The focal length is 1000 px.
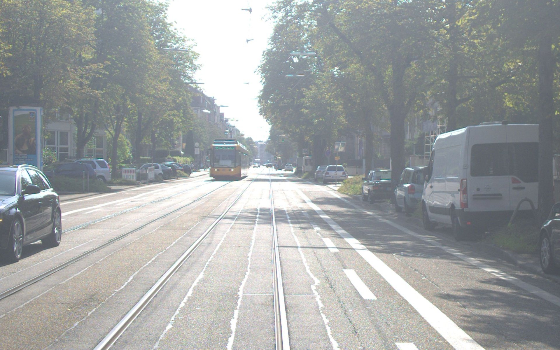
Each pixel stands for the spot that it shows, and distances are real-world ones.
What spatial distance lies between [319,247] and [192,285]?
5.98m

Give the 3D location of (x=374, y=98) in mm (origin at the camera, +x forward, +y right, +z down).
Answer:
(42936, 4116, -3117)

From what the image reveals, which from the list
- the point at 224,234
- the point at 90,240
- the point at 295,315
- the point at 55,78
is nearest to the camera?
the point at 295,315

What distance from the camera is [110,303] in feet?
34.3

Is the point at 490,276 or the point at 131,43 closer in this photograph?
the point at 490,276

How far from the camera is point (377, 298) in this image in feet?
36.6

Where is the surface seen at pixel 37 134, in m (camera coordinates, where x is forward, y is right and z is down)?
(45.41, -10.92, -1.66)

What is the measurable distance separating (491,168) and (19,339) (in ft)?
46.7

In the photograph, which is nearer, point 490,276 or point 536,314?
point 536,314

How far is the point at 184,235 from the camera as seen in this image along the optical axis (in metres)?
20.3

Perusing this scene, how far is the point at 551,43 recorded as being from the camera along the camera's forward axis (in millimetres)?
18299

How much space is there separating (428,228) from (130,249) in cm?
1041

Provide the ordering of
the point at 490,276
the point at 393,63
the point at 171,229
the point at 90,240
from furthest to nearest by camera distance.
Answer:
the point at 393,63, the point at 171,229, the point at 90,240, the point at 490,276

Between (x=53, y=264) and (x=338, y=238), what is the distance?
7.32m

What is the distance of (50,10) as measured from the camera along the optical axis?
153 ft

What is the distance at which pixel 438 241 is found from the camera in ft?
67.5

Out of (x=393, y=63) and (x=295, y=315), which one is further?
(x=393, y=63)

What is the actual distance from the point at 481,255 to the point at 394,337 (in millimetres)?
9599

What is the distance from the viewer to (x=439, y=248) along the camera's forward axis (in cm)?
1896

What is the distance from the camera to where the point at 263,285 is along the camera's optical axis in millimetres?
12305

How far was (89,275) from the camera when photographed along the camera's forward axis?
512 inches

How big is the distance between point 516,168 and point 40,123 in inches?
1152

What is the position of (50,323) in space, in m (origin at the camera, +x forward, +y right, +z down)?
(9.22, -2.10, 1.39)
